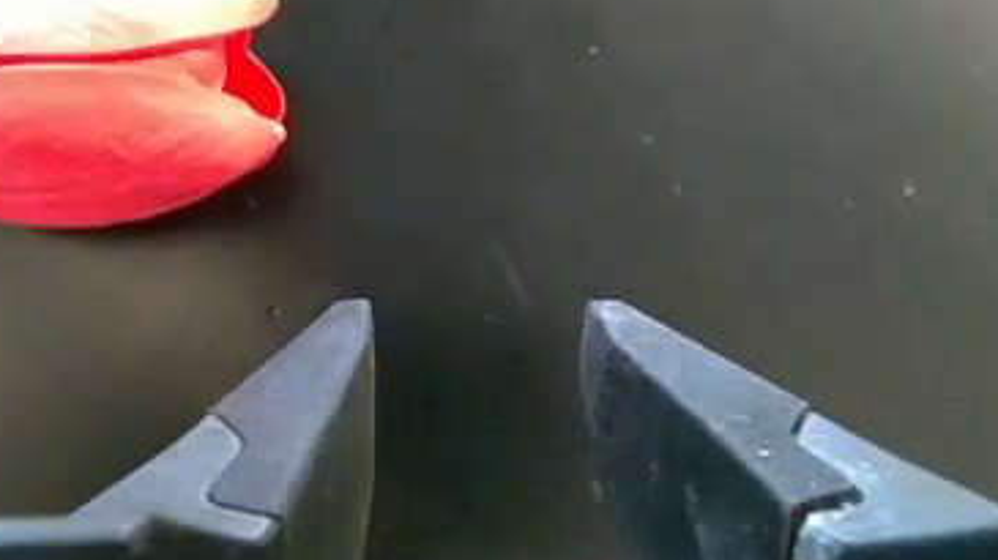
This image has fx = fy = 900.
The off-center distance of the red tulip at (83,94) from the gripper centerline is 47 mm left.
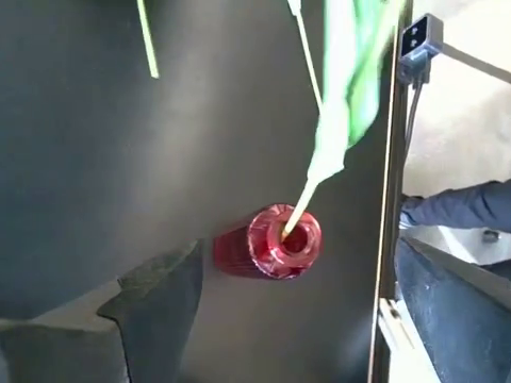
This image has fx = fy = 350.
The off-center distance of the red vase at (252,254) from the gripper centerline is 23 mm left.
